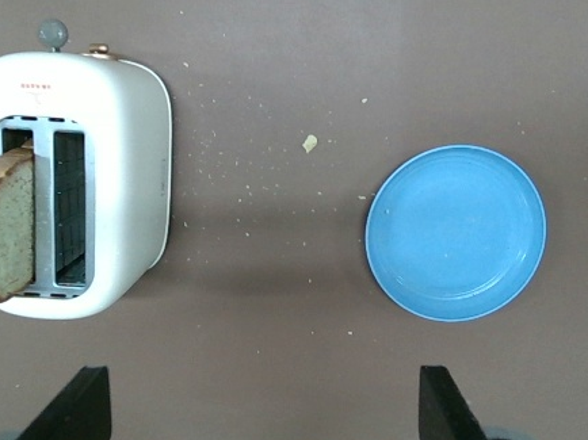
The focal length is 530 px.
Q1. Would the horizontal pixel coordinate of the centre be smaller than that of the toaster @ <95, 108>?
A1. No

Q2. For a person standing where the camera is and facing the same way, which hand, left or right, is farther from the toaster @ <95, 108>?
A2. Right

